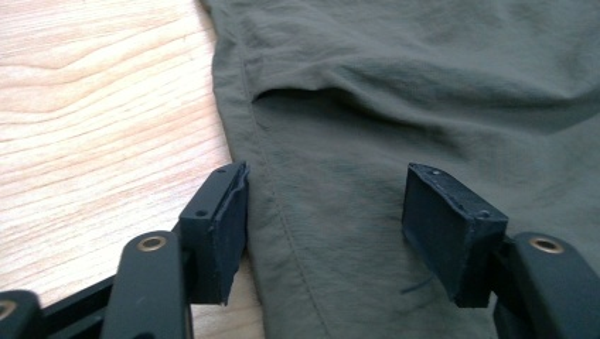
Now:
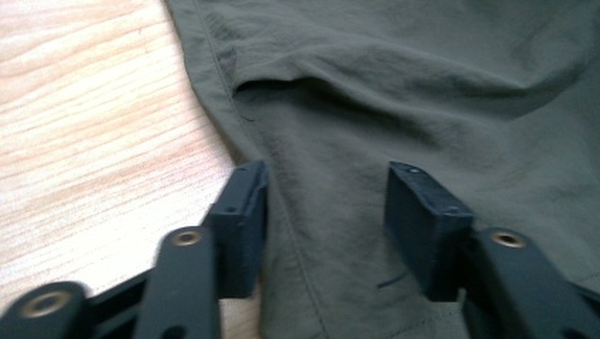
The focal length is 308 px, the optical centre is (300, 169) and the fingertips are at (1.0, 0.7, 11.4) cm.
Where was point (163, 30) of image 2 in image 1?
[206, 37]
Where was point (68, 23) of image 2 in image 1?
[118, 31]
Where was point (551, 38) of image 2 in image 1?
out of view
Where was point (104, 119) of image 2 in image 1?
[150, 125]
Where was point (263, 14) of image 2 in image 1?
[294, 21]
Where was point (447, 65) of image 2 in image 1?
[484, 75]
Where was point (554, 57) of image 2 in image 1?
out of view
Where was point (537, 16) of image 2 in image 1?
[586, 22]
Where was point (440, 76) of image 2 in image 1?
[475, 87]
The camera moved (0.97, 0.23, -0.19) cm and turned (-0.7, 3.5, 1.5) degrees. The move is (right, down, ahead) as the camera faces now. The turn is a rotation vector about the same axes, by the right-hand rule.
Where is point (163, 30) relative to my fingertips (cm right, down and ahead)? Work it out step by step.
Same point in image 1: (206, 37)
Lens distortion: small
With the camera's turn undone = (206, 37) rotated by (0.7, -3.5, -1.5) degrees = (181, 32)
Shift in x = 181 − 163 = 18 px
Pixels from centre = 181 − 300 = -119 px
Depth = (focal length × move right − pixels from centre × move ahead) / shift = (308 × 0.97 − (-119) × (-0.19)) / 18 = (298.76 − 22.61) / 18 = 276.15 / 18 = 15.3 cm
Right of the camera = (x − centre x) × depth / focal length = (163 − 300) × 15.3 / 308 = -6.8 cm
Down from the camera = (y − centre y) × depth / focal length = (30 − 169) × 15.3 / 308 = -6.9 cm
Offset = (right, down, depth) − fingertips = (-6.8, -6.9, 15.3) − (1.0, 0.7, 11.4) = (-7.8, -7.6, 3.9) cm
Between the fingers? no
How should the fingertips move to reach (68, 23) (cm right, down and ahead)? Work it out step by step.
Same point in image 1: (118, 31)
Lens distortion: small
With the camera's turn undone = (118, 31) rotated by (0.7, -3.5, -1.5) degrees = (87, 26)
Shift in x = 87 − 68 = 19 px
Pixels from centre = 87 − 300 = -213 px
Depth = (focal length × move right − pixels from centre × move ahead) / shift = (308 × 0.97 − (-213) × (-0.19)) / 19 = (298.76 − 40.47) / 19 = 258.29 / 19 = 13.6 cm
Right of the camera ≈ -10.3 cm
Down from the camera ≈ -6.6 cm
Offset = (right, down, depth) − fingertips = (-10.3, -6.6, 13.6) − (1.0, 0.7, 11.4) = (-11.3, -7.3, 2.2) cm
Between the fingers? no
